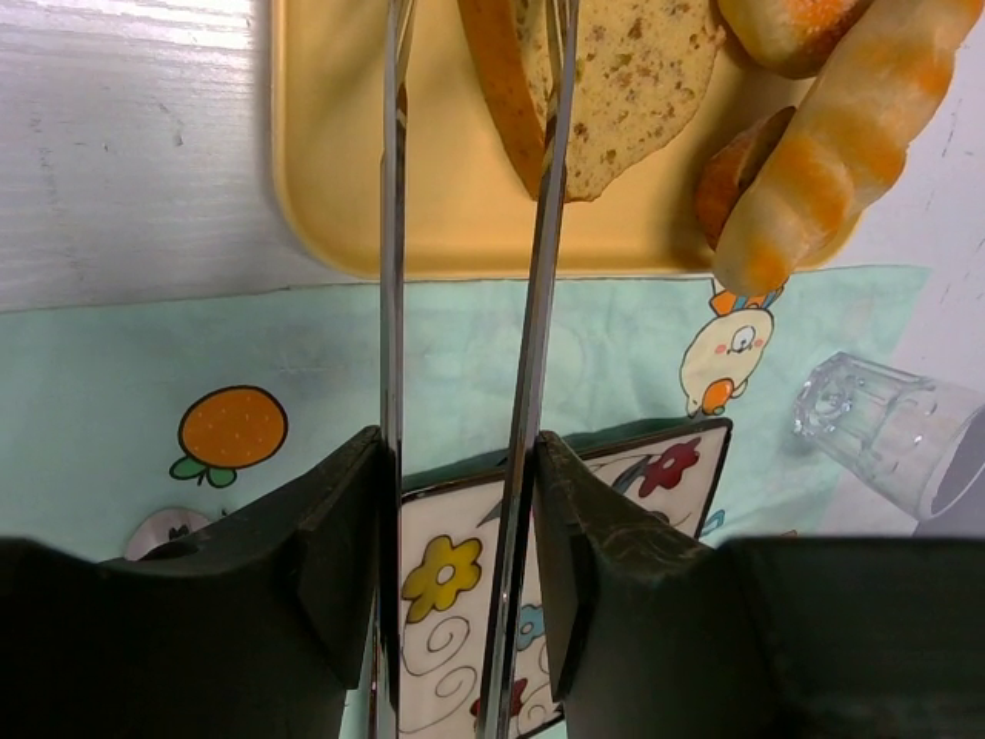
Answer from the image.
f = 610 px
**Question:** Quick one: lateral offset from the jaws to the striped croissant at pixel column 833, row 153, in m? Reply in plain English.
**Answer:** The left/right displacement of the striped croissant at pixel column 833, row 153 relative to the tool tip is 0.131 metres to the right.

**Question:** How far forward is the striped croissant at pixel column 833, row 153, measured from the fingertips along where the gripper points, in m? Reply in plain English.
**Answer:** The remaining forward travel before the fingers are even with the striped croissant at pixel column 833, row 153 is 0.117 metres.

